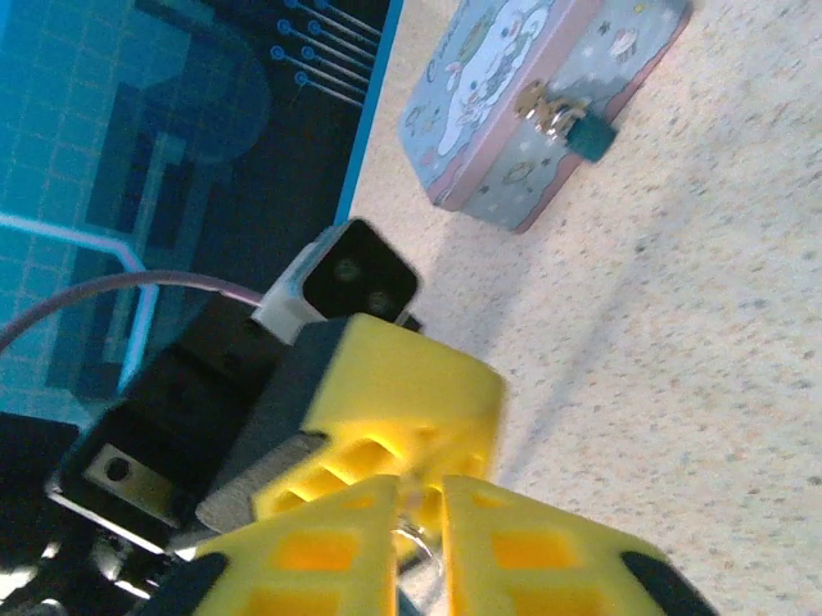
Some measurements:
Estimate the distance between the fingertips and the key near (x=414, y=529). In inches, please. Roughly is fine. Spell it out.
one inch
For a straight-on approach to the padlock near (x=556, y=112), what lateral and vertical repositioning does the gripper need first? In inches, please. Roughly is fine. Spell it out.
right by three inches, up by two inches
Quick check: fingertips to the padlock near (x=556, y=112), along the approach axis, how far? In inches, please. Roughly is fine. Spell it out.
ten inches
